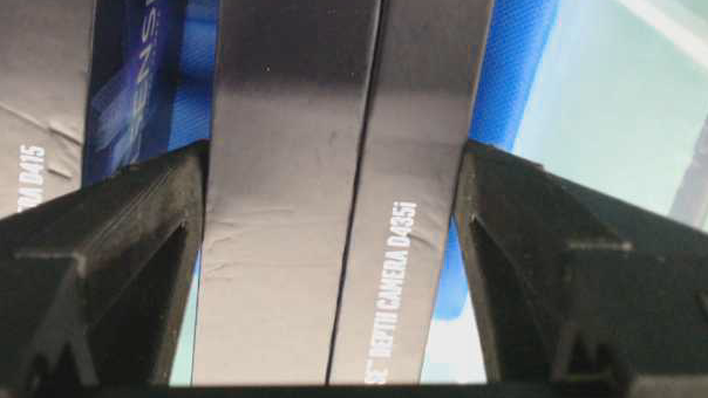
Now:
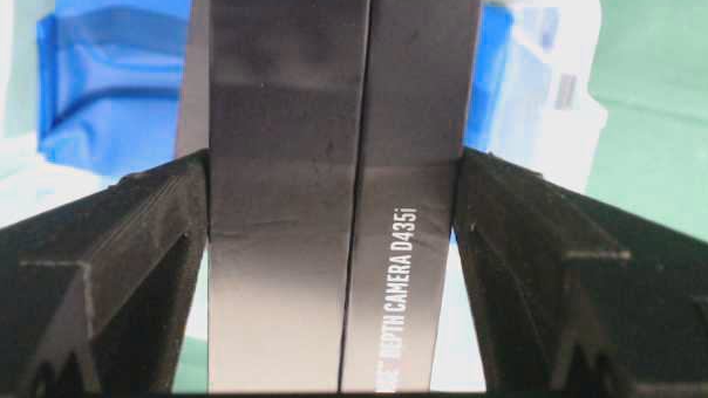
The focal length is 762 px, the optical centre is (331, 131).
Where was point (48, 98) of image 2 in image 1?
out of view
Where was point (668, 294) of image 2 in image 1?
on the gripper
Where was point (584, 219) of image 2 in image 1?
on the gripper
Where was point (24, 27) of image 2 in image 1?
out of view
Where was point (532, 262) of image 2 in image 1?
on the gripper
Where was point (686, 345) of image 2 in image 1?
on the gripper
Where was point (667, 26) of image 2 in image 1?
out of view
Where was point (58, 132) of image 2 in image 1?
out of view
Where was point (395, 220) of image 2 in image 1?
moved
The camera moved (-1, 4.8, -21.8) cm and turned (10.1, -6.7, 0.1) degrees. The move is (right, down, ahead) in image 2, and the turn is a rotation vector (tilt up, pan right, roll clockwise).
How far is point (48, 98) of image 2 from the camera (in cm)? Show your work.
Match in image 1: out of view, so can't triangulate
Estimated depth ≈ 49.5 cm
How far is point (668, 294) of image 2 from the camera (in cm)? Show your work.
Match in image 1: it moves with the camera, so can't triangulate
Estimated depth ≈ 8.3 cm
